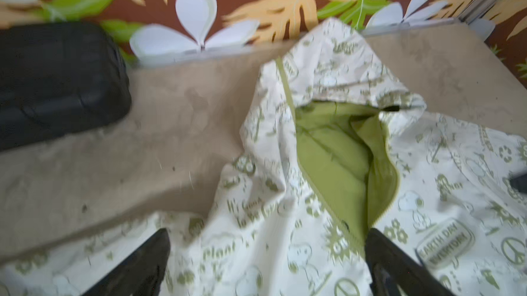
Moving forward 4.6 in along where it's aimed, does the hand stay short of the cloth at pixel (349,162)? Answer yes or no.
yes
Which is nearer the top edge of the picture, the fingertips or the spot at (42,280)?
the fingertips
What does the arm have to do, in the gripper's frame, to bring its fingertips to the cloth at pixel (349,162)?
13.1 cm to the right, 9.8 cm down, 19.4 cm forward
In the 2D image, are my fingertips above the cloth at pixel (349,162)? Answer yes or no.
no
